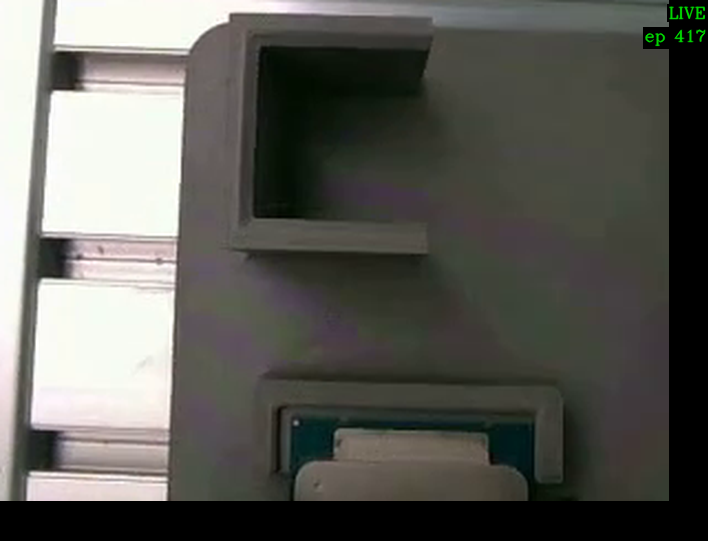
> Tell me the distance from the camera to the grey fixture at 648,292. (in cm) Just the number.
17.6
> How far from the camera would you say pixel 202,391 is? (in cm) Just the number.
17.8
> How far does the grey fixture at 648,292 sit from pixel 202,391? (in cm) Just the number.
9.2
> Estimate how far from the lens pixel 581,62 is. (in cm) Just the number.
17.8
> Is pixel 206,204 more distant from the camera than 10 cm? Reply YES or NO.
YES
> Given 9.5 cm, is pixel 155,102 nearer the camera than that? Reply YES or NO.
NO
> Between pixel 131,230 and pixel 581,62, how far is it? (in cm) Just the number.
10.1
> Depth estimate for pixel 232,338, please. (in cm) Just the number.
17.8
